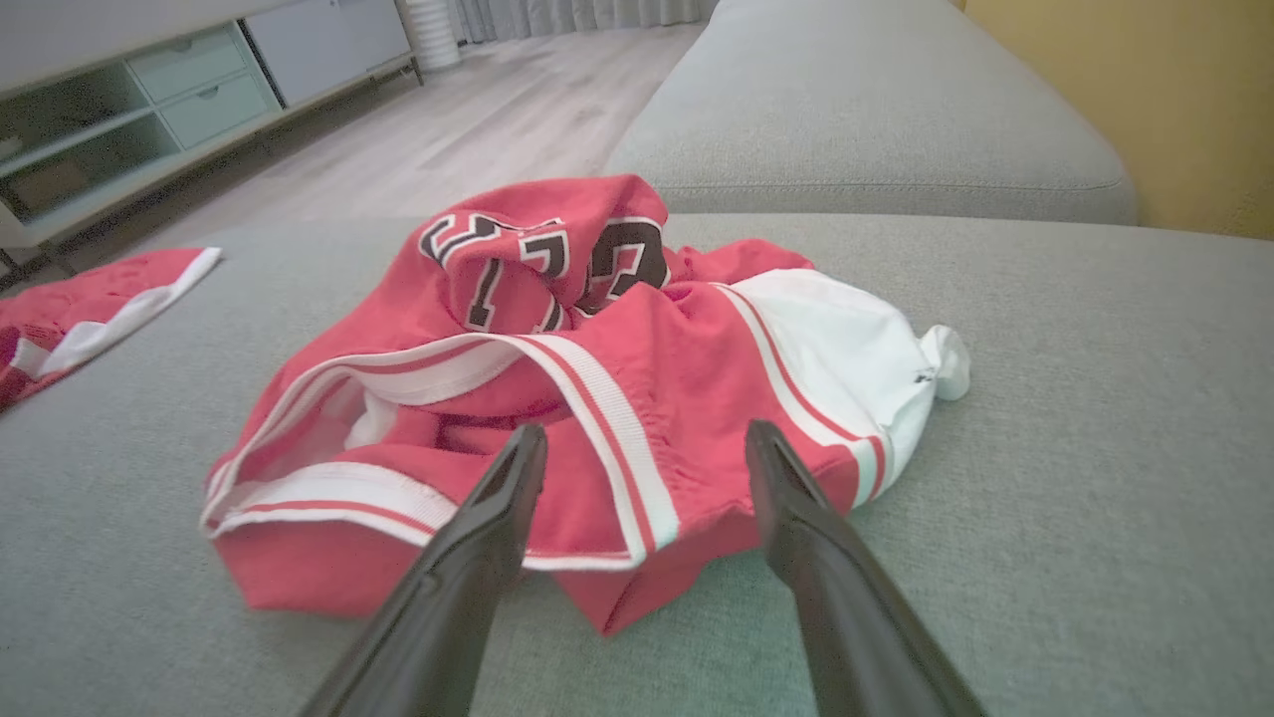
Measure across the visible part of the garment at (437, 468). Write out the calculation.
Real size ≈ 26.8 cm
Endpoints: (232, 575), (818, 272)
Size in the image = √((818 - 232)² + (575 - 272)²) = 660 px
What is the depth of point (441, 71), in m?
2.860
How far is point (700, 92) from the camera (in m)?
0.650
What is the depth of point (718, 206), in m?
0.516
